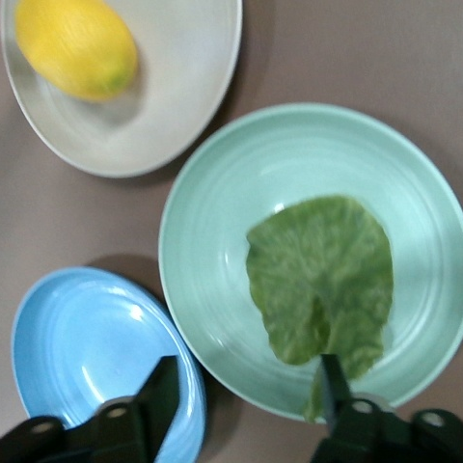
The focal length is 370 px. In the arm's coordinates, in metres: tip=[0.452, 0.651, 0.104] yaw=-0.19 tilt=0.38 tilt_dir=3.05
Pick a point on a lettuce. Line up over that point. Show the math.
Lettuce: pixel (325, 280)
Spot straight below the gripper: (301, 310)
Error right in the image ≈ 0.015 m
Error up in the image ≈ 0.019 m
Image right, in the arm's axes = (cos(yaw), sin(yaw)) = (cos(-0.19), sin(-0.19)) = (0.982, -0.189)
Image up, in the arm's axes = (-sin(yaw), cos(yaw)) = (0.189, 0.982)
Move = error right * image right + error up * image up = 0.015 * (0.982, -0.189) + 0.019 * (0.189, 0.982) = (0.018, 0.016) m
Goal = tip + move = (0.452, 0.651) + (0.018, 0.016) = (0.470, 0.667) m
Distance to move = sqrt(0.018^2 + 0.016^2) = 0.024 m
Lined up to begin with (within 0.02 m)? 0.024 >= 0.02, so no
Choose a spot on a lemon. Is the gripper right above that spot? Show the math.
Lemon: pixel (74, 43)
Spot straight below the gripper: (301, 310)
Error right in the image ≈ -0.127 m
Error up in the image ≈ 0.163 m
Image right, in the arm's axes = (cos(yaw), sin(yaw)) = (cos(-0.19), sin(-0.19)) = (0.982, -0.189)
Image up, in the arm's axes = (-sin(yaw), cos(yaw)) = (0.189, 0.982)
Move = error right * image right + error up * image up = -0.127 * (0.982, -0.189) + 0.163 * (0.189, 0.982) = (-0.094, 0.184) m
Goal = tip + move = (0.452, 0.651) + (-0.094, 0.184) = (0.358, 0.835) m
Distance to move = sqrt((-0.094)^2 + 0.184^2) = 0.207 m
Lined up (within 0.02 m)? 0.207 >= 0.02, so no
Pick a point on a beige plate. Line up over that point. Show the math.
Beige plate: pixel (180, 87)
Spot straight below the gripper: (301, 310)
Error right in the image ≈ -0.089 m
Error up in the image ≈ 0.145 m
Image right, in the arm's axes = (cos(yaw), sin(yaw)) = (cos(-0.19), sin(-0.19)) = (0.982, -0.189)
Image up, in the arm's axes = (-sin(yaw), cos(yaw)) = (0.189, 0.982)
Move = error right * image right + error up * image up = -0.089 * (0.982, -0.189) + 0.145 * (0.189, 0.982) = (-0.060, 0.159) m
Goal = tip + move = (0.452, 0.651) + (-0.060, 0.159) = (0.392, 0.810) m
Distance to move = sqrt((-0.060)^2 + 0.159^2) = 0.170 m
Lined up to begin with (within 0.02 m)? 0.170 >= 0.02, so no
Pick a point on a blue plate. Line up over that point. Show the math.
Blue plate: pixel (80, 348)
Spot straight below the gripper: (301, 310)
Error right in the image ≈ -0.206 m
Error up in the image ≈ -0.065 m
Image right, in the arm's axes = (cos(yaw), sin(yaw)) = (cos(-0.19), sin(-0.19)) = (0.982, -0.189)
Image up, in the arm's axes = (-sin(yaw), cos(yaw)) = (0.189, 0.982)
Move = error right * image right + error up * image up = -0.206 * (0.982, -0.189) + (-0.065) * (0.189, 0.982) = (-0.215, -0.025) m
Goal = tip + move = (0.452, 0.651) + (-0.215, -0.025) = (0.237, 0.626) m
Distance to move = sqrt((-0.215)^2 + (-0.025)^2) = 0.216 m
Lined up to begin with (within 0.02 m)? 0.216 >= 0.02, so no
